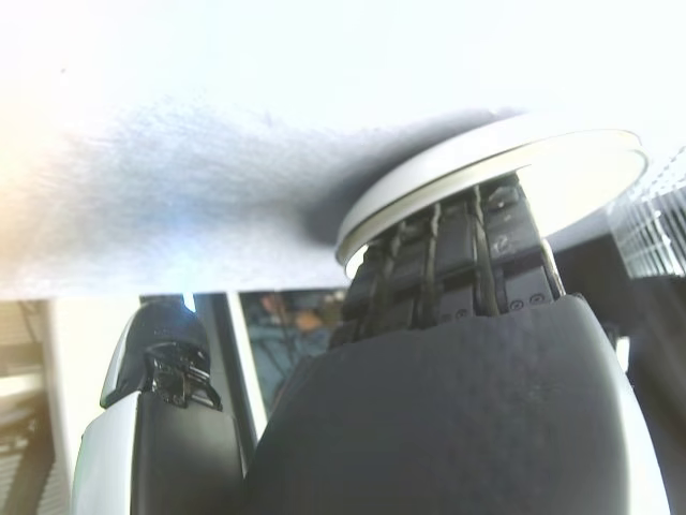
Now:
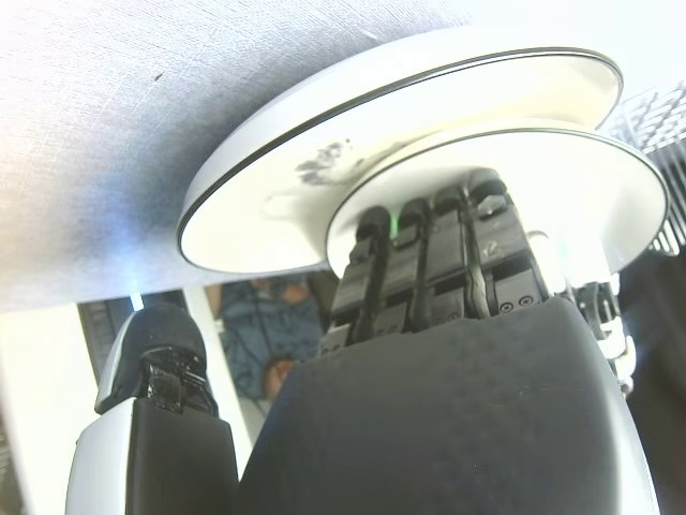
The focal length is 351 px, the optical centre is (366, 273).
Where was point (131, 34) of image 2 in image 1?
[397, 102]
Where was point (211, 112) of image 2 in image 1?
[401, 147]
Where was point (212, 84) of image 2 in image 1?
[413, 131]
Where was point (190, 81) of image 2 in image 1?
[404, 128]
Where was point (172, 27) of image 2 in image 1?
[417, 99]
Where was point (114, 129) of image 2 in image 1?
[346, 154]
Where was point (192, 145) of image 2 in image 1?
[375, 168]
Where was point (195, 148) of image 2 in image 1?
[374, 170]
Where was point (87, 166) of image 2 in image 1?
[312, 177]
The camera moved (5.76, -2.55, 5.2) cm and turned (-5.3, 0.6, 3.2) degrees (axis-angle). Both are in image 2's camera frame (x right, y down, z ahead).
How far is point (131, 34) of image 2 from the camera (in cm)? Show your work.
Match in image 1: (397, 102)
Lens distortion: small
With the camera's turn undone = (397, 102) rotated by (5.3, -0.6, -3.2) degrees = (384, 58)
Disparity in x = 384 - 131 = 253 px
Pixels from centre = 384 - 366 = 18 px
Depth = (focal length * move right - pixels from centre * move ahead) / disparity = (351 * 5.76 - 18 * 5.2) / 253 = (2021.76 - 93.6) / 253 = 1928.16 / 253 = 7.6 cm
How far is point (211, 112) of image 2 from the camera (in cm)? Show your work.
Match in image 1: (401, 147)
Lens distortion: small
With the camera's turn undone = (401, 147) rotated by (5.3, -0.6, -3.2) degrees = (390, 107)
Disparity in x = 390 - 211 = 179 px
Pixels from centre = 390 - 366 = 24 px
Depth = (focal length * move right - pixels from centre * move ahead) / disparity = (351 * 5.76 - 24 * 5.2) / 179 = (2021.76 - 124.8) / 179 = 1896.96 / 179 = 10.6 cm
